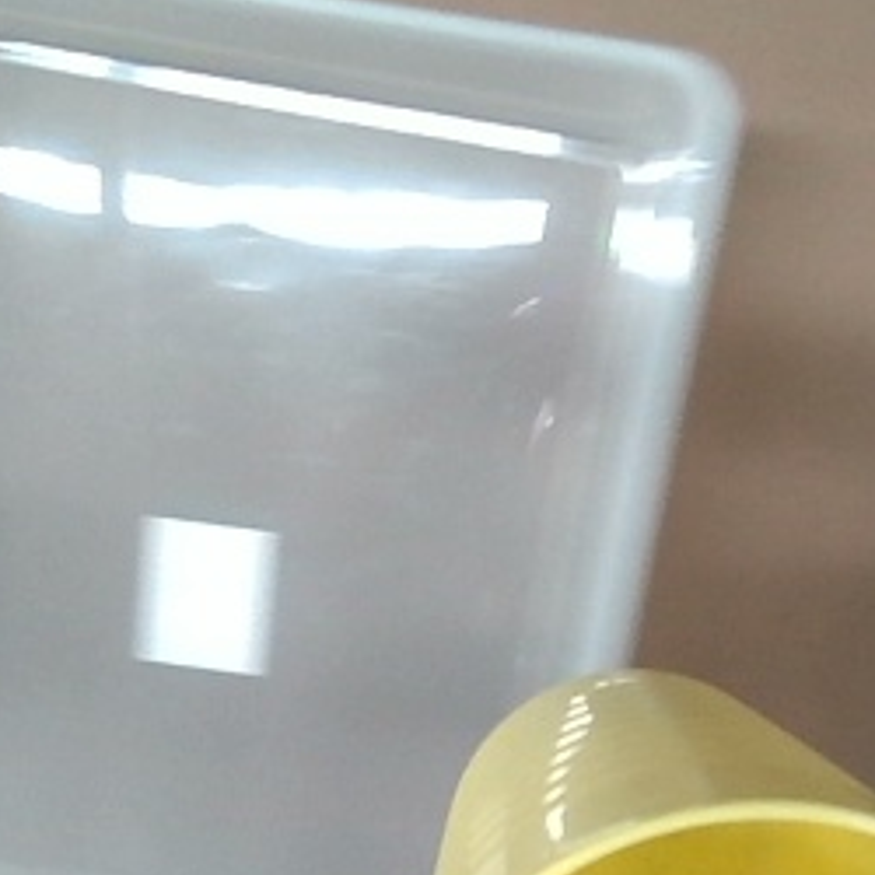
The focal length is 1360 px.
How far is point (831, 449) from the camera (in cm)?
39.7
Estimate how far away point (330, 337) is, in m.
0.40
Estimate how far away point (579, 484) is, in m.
0.40
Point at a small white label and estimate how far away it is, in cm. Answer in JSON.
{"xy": [208, 600], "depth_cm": 41.8}
